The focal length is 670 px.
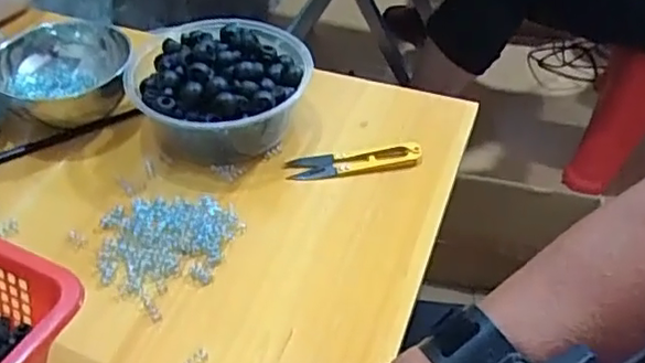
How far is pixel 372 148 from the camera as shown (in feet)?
1.741

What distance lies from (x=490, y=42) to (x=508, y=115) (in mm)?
301

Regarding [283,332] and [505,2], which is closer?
[283,332]

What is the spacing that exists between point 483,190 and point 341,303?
50.8 cm

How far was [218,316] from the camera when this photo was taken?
42.7cm

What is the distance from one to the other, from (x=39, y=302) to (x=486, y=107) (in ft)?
3.619

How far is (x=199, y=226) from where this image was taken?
471mm

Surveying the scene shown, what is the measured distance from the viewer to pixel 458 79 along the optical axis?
1.396 metres

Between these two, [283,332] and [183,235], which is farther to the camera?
[183,235]

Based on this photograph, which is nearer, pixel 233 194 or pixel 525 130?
pixel 233 194

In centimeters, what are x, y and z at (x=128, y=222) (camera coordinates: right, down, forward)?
(-13.8, 2.9, 47.7)

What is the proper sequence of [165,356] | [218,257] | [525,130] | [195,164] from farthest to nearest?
[525,130] → [195,164] → [218,257] → [165,356]

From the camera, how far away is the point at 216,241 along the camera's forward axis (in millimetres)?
466

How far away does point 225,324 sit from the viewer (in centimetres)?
42.2

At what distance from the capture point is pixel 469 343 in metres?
0.317

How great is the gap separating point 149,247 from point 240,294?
0.075 m

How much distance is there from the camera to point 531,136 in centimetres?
133.7

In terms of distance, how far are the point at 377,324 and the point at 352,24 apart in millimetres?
1275

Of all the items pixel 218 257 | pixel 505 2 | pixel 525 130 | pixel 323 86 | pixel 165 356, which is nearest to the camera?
pixel 165 356

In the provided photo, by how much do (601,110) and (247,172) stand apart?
80.3 centimetres

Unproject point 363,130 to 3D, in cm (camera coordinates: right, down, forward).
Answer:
(3.4, -4.2, 55.4)

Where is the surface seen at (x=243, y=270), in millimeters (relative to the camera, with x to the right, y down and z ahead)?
(-54, 61, 451)

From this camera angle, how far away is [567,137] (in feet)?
4.374
